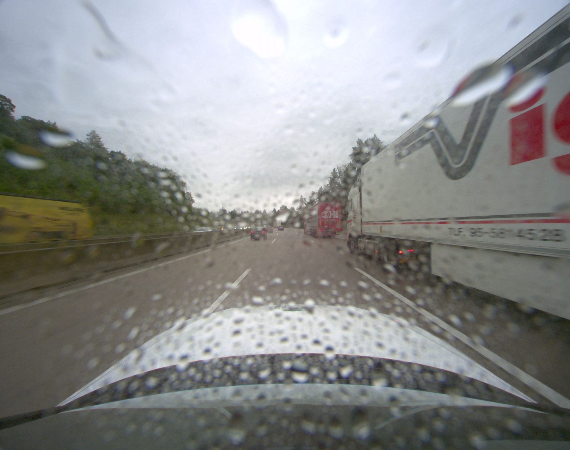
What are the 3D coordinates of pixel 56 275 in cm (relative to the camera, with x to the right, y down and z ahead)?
(-655, 143, 600)

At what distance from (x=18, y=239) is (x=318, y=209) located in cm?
2286

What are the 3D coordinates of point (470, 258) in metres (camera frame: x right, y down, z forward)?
(3.22, 0.61, 3.77)

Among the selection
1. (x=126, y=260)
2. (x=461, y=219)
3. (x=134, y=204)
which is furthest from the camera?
(x=134, y=204)

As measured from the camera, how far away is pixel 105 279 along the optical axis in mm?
6582

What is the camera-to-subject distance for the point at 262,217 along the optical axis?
72.4 feet

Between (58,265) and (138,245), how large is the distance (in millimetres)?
3290

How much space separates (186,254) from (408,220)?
11700mm

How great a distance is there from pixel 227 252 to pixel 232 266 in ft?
16.3

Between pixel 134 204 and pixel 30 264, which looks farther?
pixel 134 204

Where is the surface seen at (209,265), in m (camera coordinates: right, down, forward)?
(-3.21, 1.66, 8.63)

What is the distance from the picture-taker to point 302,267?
7705 mm

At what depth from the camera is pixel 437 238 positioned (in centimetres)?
469

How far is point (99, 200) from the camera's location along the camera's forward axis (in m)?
40.4

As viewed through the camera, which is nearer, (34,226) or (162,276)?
(162,276)

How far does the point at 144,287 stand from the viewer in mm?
5494

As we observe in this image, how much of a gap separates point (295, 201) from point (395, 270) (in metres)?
17.4

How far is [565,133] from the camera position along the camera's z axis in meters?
2.48

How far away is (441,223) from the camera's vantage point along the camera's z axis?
4497mm

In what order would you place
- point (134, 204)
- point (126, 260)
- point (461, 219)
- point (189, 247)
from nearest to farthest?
point (461, 219), point (126, 260), point (189, 247), point (134, 204)

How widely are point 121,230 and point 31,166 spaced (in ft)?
67.9

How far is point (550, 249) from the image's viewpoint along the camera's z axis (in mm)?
2640

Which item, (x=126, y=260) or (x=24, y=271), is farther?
(x=126, y=260)
